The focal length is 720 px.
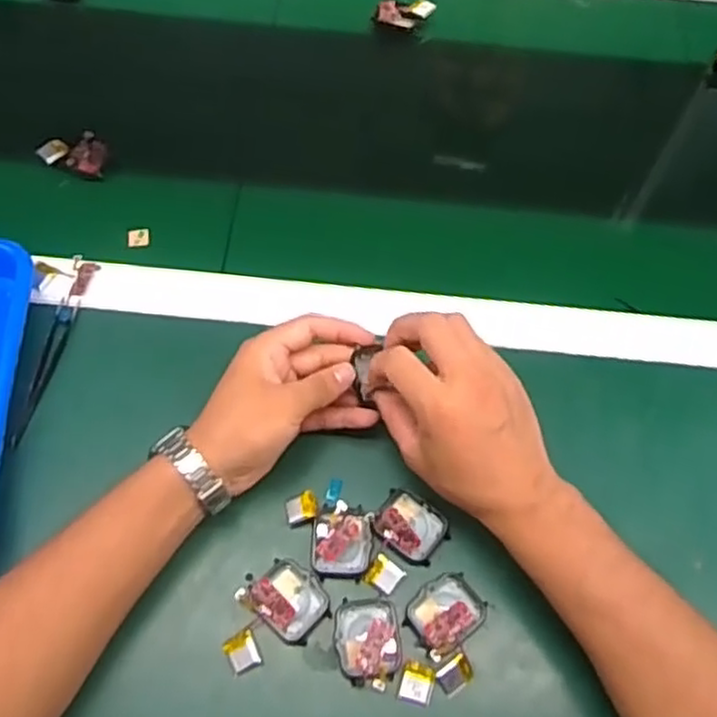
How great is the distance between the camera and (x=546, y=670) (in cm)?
43.3

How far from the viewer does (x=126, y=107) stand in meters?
1.288

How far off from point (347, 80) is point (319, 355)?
937 mm

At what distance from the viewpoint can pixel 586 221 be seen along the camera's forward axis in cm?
64.1

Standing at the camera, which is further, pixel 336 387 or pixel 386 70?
pixel 386 70

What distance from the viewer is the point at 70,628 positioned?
39.1 centimetres

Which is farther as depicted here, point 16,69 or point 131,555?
point 16,69

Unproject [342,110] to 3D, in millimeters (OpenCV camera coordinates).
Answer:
(-29, -450, 1297)

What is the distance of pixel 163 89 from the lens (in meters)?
1.290

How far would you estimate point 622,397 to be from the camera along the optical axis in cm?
51.1

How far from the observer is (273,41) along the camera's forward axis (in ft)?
4.144

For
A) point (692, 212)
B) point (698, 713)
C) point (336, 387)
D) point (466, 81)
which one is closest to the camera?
point (698, 713)

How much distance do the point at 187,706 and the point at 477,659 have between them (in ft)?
0.577

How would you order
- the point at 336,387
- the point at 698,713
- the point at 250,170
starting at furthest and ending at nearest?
the point at 250,170, the point at 336,387, the point at 698,713

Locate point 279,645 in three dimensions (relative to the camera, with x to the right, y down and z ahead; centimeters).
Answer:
(-4.9, 17.6, 43.8)

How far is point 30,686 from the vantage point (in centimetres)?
37.4

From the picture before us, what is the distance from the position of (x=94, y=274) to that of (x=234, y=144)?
0.863 meters

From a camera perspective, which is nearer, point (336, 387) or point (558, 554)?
point (558, 554)

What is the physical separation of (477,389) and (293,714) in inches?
8.73

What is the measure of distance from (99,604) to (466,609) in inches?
8.45

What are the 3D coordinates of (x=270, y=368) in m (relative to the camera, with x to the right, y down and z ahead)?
(-0.056, 0.006, 0.453)

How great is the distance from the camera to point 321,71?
1.276 m

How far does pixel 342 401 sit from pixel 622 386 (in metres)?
0.203
